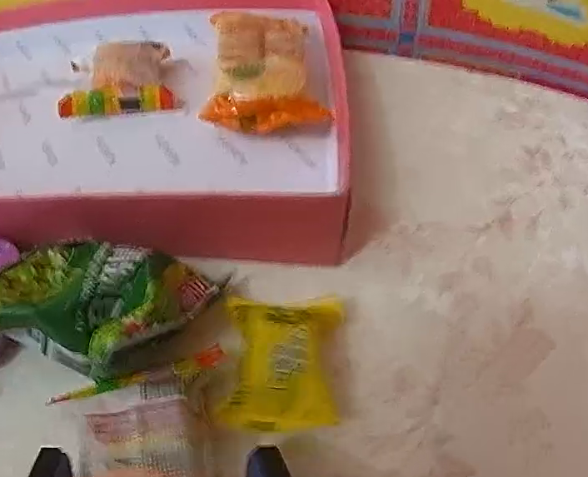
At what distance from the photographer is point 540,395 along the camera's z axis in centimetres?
14.4

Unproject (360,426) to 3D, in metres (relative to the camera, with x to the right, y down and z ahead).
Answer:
(0.020, 0.051, 0.136)

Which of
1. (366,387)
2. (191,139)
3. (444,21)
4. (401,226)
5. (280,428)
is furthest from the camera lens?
(444,21)

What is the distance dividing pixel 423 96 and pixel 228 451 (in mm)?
195

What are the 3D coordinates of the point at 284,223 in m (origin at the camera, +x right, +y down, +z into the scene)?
(-0.003, -0.004, 0.154)

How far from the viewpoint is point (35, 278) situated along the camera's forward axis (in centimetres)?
13.0

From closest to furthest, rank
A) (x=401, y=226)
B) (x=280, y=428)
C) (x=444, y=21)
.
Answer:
(x=280, y=428) < (x=401, y=226) < (x=444, y=21)

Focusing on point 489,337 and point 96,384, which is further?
point 489,337

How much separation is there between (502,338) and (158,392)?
0.110 meters

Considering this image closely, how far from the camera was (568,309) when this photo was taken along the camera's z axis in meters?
0.165

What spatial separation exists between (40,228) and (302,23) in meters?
0.174

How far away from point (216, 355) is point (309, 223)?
4.9 centimetres

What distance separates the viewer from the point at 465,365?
0.493ft

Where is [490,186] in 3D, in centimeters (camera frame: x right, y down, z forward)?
(8.3, -2.4, 20.4)

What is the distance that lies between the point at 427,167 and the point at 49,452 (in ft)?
0.578

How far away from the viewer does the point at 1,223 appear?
15.2cm

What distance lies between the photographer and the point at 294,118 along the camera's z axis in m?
0.202

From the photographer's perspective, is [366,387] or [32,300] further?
[366,387]

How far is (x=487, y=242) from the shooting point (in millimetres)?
184

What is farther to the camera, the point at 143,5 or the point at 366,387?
the point at 143,5

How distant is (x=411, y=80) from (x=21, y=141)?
0.196m

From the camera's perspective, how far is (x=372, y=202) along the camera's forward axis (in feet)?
0.638

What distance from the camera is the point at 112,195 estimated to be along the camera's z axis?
146 millimetres
